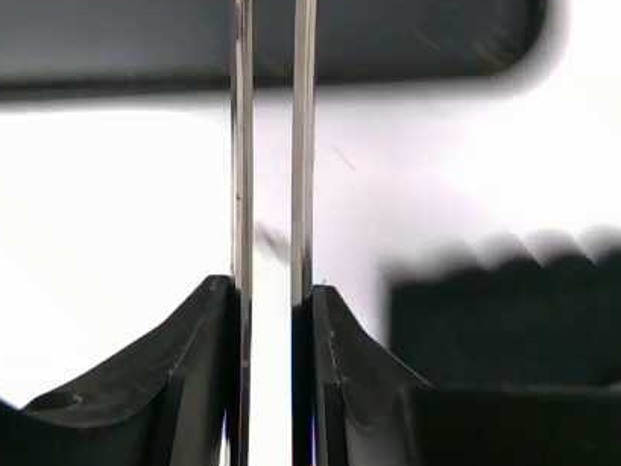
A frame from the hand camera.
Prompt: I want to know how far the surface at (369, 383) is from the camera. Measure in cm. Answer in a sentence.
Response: The camera is separated from the surface at (369, 383) by 8.3 cm.

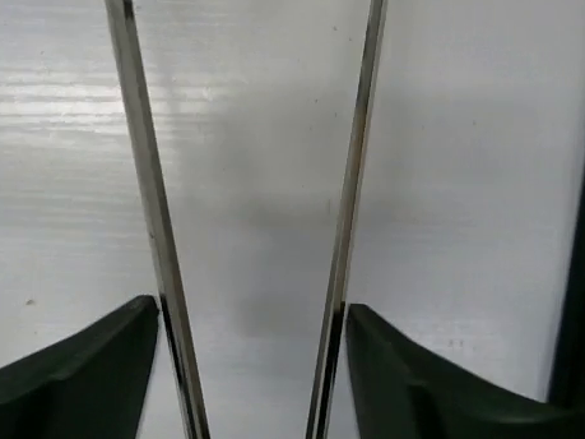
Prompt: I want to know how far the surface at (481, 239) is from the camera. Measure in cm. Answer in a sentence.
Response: The camera is separated from the surface at (481, 239) by 23.1 cm.

